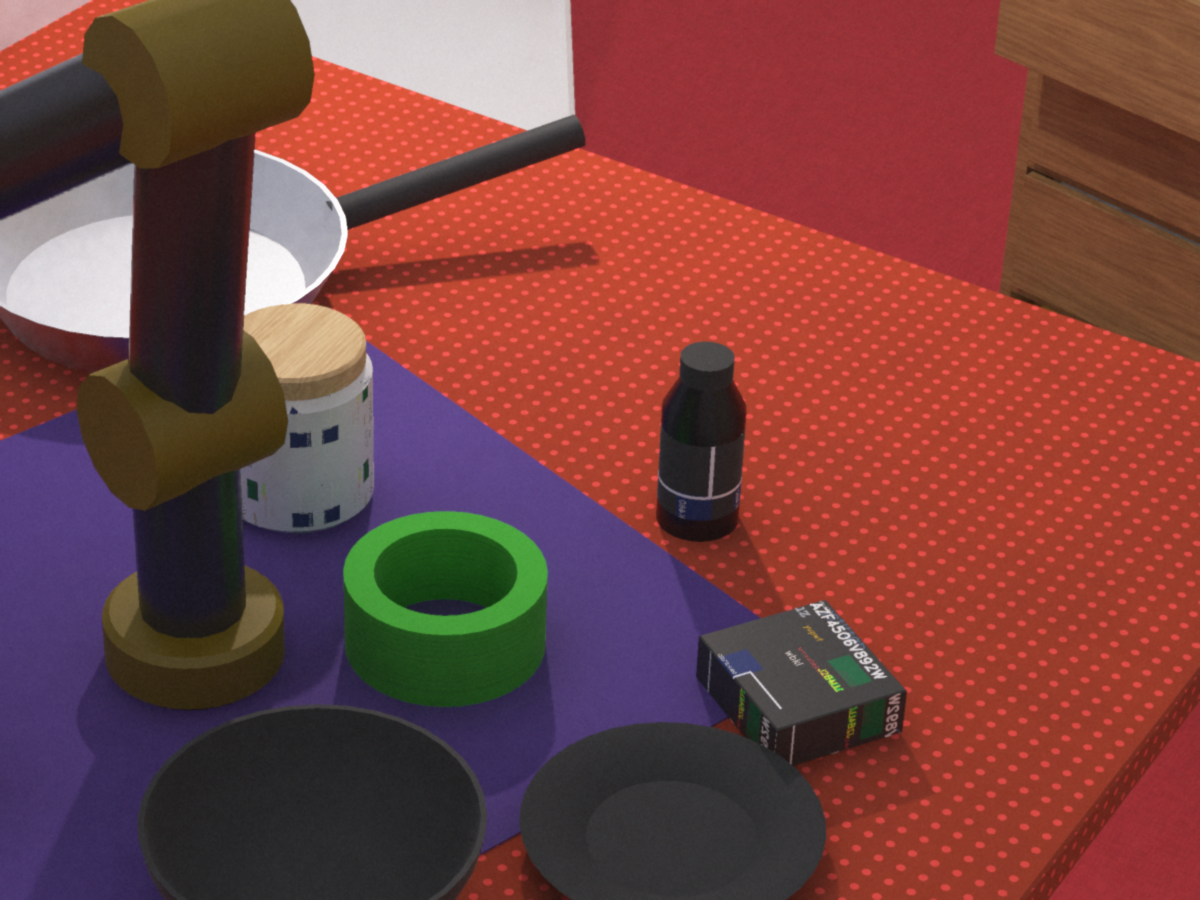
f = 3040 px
From where the picture was taken, pixel x=1186, y=636 is about 1.66 metres away.
The estimated depth of the bottle @ x=701, y=447 from the camera is 1.68 metres.
The actual distance between the bottle @ x=701, y=447 and the box @ x=801, y=683 is close to 0.17 metres.
Measured from the camera, the box @ x=801, y=683 is 1.57 metres away.
Along the camera's viewing axis, the plate @ x=672, y=817 is 1.52 metres out.
Relative to the camera, the jar @ x=319, y=421 sits at a depth of 1.66 metres.
Pixel x=257, y=219 is more remote from the camera than pixel x=496, y=661 by 0.39 metres.
Measured from the camera, the farther of pixel x=418, y=6 and pixel x=282, y=738 is pixel x=418, y=6.
